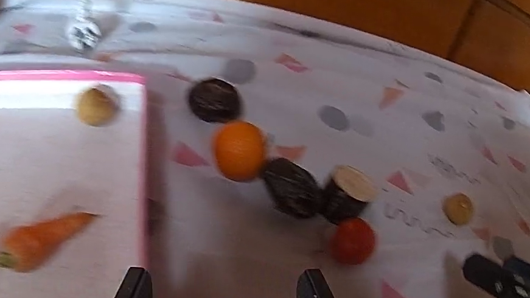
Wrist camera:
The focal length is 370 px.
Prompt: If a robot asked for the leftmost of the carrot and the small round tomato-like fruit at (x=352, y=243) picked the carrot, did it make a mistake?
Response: No

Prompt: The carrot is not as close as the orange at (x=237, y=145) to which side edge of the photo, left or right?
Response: Right

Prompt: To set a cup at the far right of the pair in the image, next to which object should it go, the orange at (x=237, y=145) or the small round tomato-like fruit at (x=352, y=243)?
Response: The small round tomato-like fruit

